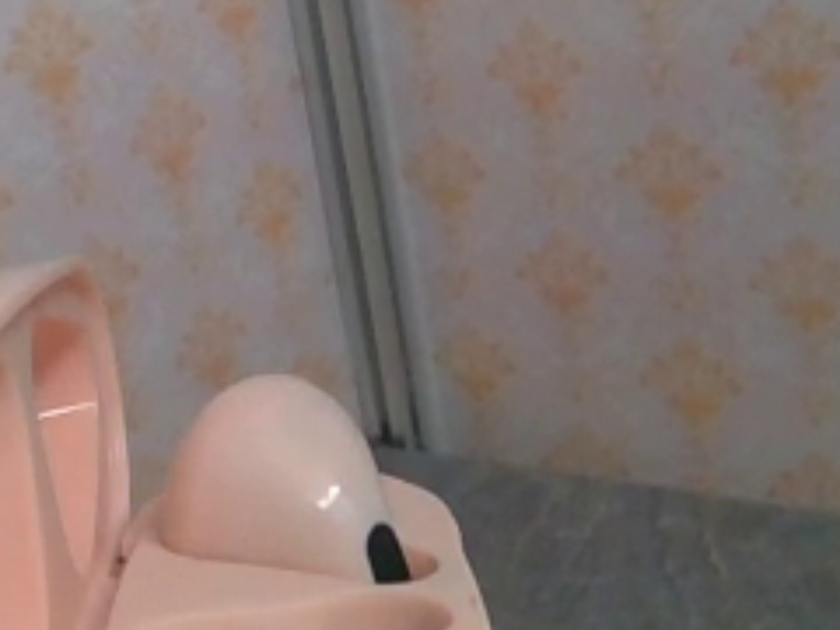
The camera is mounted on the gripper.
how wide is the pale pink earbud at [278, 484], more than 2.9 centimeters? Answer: No
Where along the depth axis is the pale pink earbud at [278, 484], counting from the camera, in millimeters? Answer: 77
